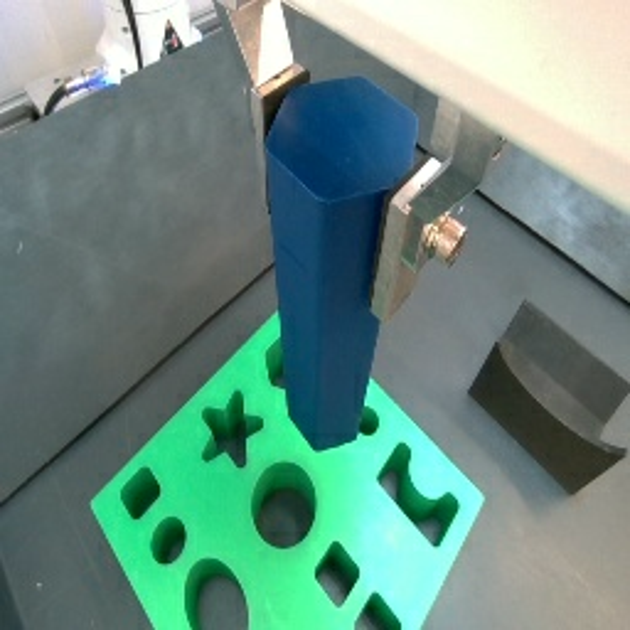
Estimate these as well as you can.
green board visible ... 1
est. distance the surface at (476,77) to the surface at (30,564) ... 16.6 in
